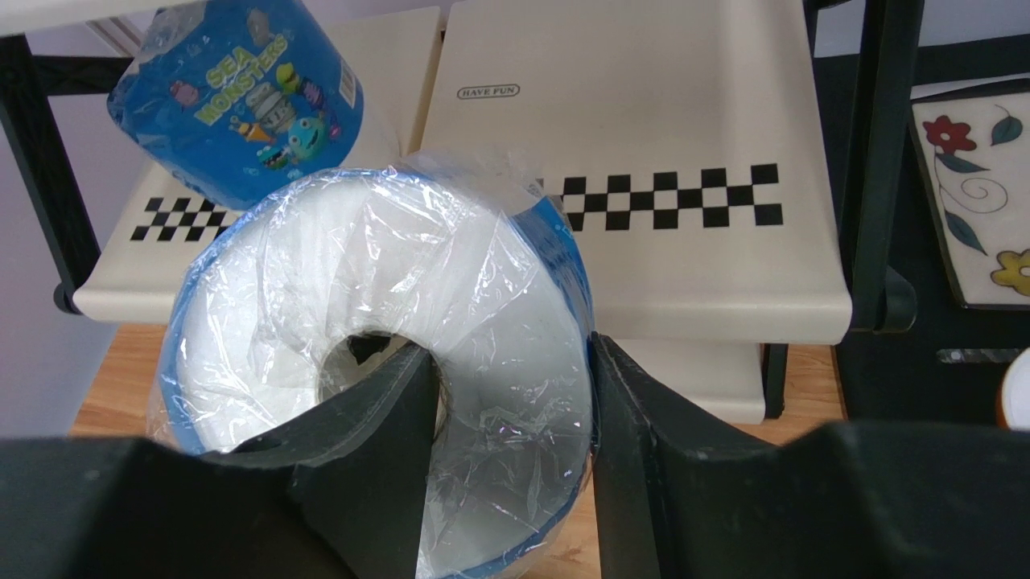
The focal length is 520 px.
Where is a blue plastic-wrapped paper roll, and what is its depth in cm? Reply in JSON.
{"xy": [237, 101], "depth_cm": 22.2}
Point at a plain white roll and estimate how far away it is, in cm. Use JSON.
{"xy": [373, 252], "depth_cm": 12.6}
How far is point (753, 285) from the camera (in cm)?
23.7
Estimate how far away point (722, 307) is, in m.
0.238
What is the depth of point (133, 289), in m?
0.339
